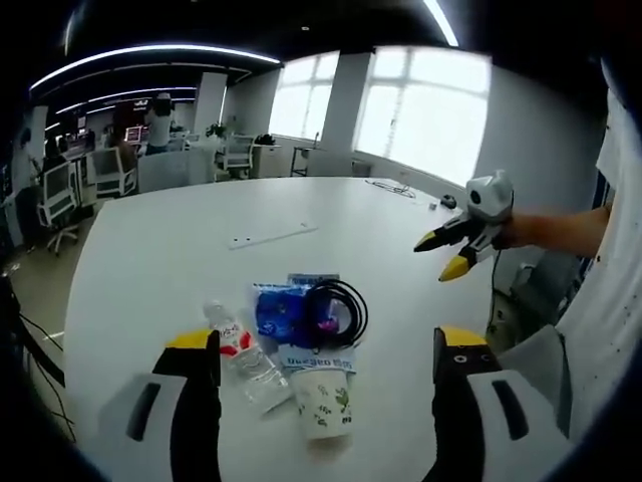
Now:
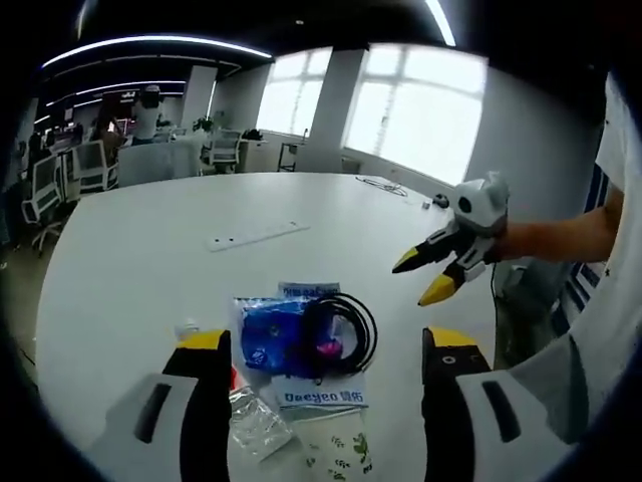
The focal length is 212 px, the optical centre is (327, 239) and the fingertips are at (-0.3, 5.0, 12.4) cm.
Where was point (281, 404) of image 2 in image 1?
[284, 364]
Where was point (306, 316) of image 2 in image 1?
[308, 298]
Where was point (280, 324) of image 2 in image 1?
[287, 304]
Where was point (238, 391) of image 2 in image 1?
[250, 349]
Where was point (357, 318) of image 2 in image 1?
[351, 302]
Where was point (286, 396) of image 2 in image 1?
[288, 359]
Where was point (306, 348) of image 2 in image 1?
[307, 324]
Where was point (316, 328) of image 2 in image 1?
[316, 308]
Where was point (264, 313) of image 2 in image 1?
[275, 294]
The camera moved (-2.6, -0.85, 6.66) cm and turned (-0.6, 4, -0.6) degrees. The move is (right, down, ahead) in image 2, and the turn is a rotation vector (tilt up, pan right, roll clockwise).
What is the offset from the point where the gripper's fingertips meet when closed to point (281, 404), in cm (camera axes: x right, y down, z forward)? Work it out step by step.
Match in image 1: (284, 364)
Lens distortion: too large to triangulate
Depth by eye ≈ 16.0 cm
Right of the camera ≈ -4.6 cm
Down from the camera ≈ 16.5 cm
From the fingertips = (right, down, depth) - fingertips = (-4.6, 16.5, 16.0) - (-0.3, 5.0, 12.4) = (-4.3, 11.5, 3.6) cm
Would closing now pinch that exact spot? no
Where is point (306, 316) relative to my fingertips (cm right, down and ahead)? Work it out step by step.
Match in image 1: (308, 298)
Lens distortion: too large to triangulate
Depth by eye ≈ 23.9 cm
Right of the camera ≈ -2.5 cm
Down from the camera ≈ 9.2 cm
From the fingertips = (right, down, depth) - fingertips = (-2.5, 9.2, 23.9) - (-0.3, 5.0, 12.4) = (-2.2, 4.2, 11.5) cm
Would closing now pinch that exact spot? no
